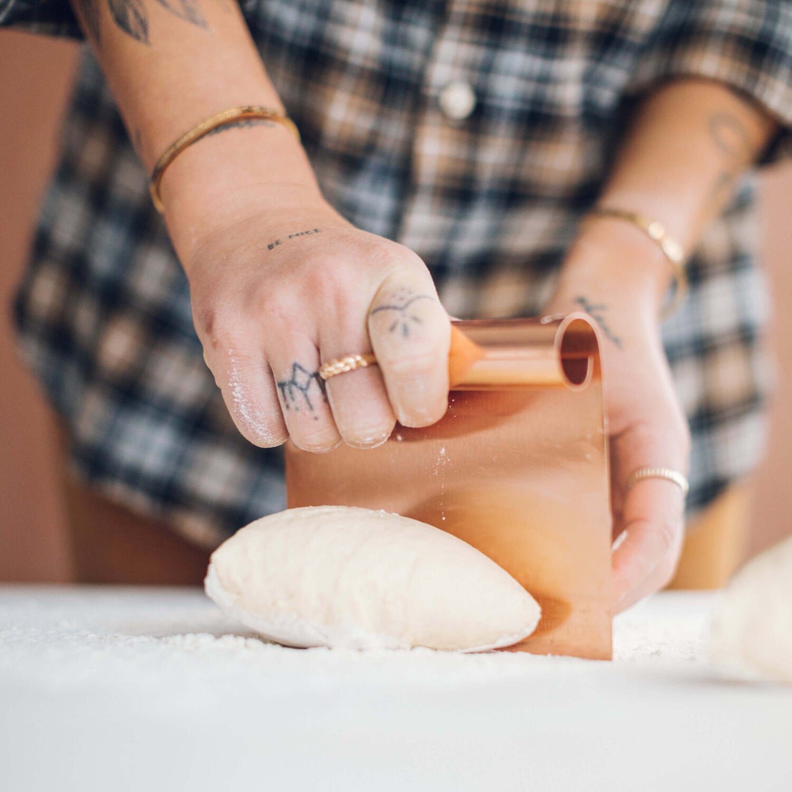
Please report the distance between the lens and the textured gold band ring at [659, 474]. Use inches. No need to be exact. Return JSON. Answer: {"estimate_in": 16}
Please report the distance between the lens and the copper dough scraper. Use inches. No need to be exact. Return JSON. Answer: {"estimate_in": 15}
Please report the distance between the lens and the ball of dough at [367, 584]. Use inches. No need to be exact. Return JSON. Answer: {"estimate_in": 14}
